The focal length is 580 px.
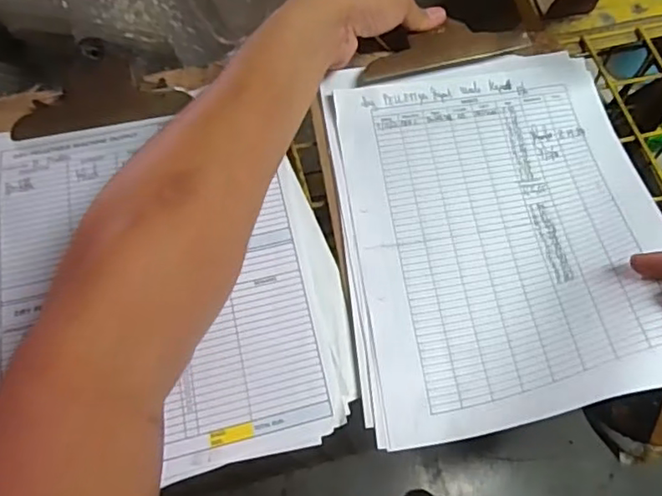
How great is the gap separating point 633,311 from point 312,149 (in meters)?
0.269

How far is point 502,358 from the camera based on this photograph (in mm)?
384

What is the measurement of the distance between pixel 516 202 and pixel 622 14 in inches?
9.48

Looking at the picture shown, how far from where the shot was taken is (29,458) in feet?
0.794

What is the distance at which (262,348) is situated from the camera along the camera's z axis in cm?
40.2

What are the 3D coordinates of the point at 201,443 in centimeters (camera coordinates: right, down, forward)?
(-7.9, 12.2, 37.5)

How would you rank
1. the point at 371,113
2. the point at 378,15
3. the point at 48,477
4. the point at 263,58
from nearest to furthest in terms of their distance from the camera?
the point at 48,477
the point at 263,58
the point at 378,15
the point at 371,113

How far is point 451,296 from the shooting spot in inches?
16.09

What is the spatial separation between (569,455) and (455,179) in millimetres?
1349

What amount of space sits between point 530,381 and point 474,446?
50.04 inches

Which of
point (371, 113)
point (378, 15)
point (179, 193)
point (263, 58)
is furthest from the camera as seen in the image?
point (371, 113)

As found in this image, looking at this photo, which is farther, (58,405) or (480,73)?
(480,73)

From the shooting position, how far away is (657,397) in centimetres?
65.2

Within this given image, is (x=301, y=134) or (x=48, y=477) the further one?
(x=301, y=134)

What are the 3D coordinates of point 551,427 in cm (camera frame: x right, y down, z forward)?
(59.8, 48.5, 153.2)

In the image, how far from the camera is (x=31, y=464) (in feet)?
0.789

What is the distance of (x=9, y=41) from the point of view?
1.575 m

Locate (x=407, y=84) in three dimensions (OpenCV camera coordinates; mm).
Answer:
(64, -135, 471)

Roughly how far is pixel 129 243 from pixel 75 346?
0.174 ft

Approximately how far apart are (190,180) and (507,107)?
0.277m

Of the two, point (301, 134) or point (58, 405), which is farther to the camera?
point (301, 134)

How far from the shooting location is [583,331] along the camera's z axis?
366 mm

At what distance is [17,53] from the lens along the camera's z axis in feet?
5.246
